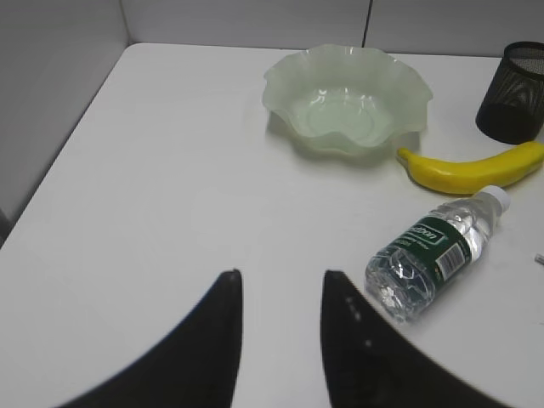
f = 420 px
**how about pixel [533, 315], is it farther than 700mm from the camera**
no

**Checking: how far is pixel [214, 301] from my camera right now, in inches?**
roughly 3.8in

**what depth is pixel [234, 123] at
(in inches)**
roughly 22.3in

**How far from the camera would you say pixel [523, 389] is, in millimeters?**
roughly 335mm

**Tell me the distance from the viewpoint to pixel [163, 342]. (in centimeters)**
roughly 8.1cm

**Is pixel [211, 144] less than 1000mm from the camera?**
yes

